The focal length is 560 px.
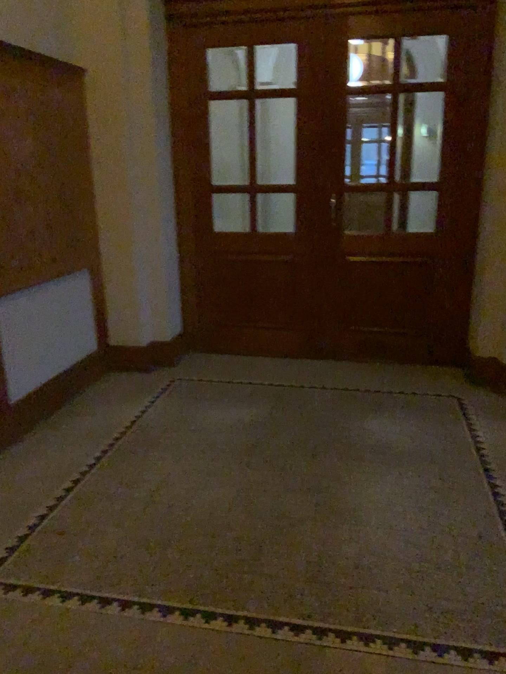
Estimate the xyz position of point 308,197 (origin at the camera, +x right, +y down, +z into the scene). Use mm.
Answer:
(448, -1050, 4477)

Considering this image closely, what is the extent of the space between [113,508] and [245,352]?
239 cm

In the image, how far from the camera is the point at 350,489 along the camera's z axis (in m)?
2.82

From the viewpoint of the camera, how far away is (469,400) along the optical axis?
3.89 metres

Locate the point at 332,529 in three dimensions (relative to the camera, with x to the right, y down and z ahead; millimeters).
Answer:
(356, 888, 2506)

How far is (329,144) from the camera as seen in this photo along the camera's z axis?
433cm

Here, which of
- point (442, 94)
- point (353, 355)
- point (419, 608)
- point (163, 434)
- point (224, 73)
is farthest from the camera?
point (353, 355)

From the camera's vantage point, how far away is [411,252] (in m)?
4.45

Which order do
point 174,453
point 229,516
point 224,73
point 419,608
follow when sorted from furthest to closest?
point 224,73 > point 174,453 > point 229,516 > point 419,608

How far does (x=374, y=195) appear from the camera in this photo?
4395mm

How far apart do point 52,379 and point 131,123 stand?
1918 mm

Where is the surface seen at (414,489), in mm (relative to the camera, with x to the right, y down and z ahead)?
(805, 797, 2803)

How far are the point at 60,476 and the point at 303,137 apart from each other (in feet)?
9.88

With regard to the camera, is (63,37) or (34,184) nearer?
(34,184)

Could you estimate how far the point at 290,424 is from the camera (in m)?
3.58

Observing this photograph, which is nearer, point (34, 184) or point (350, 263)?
point (34, 184)

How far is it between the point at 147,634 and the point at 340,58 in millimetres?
3914

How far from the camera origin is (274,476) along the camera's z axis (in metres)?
2.95

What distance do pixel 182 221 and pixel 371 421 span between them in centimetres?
227

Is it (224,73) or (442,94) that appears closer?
(442,94)

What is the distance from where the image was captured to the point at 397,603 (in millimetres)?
2066

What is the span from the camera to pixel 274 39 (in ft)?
13.9

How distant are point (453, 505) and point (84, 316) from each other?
2786mm
